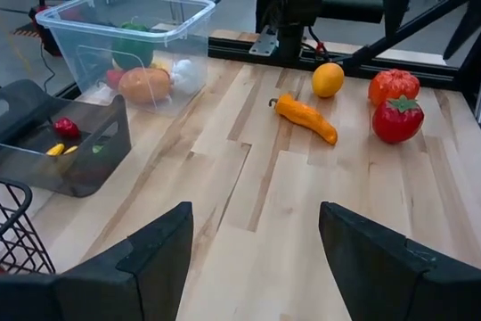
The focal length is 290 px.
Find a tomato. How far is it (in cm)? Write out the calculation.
Pixel: (398, 114)
Opposite edges: (387, 100), (407, 138)
Apparent size = √((407 − 387)² + (138 − 100)²) = 43 px
Physical size ≈ 6.4 cm
Depth = focal length × physical size ÷ apparent size = 290 × 6.4 ÷ 43 = 43.2 cm
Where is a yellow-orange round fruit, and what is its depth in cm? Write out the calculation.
Pixel: (327, 76)
Opposite edges: (328, 63), (328, 96)
Apparent size = 96 − 63 = 33 px
Physical size ≈ 6.0 cm
Depth = focal length × physical size ÷ apparent size = 290 × 6.0 ÷ 33 = 52.7 cm
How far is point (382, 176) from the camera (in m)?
0.405
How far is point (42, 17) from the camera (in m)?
0.448
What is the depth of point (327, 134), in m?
0.451
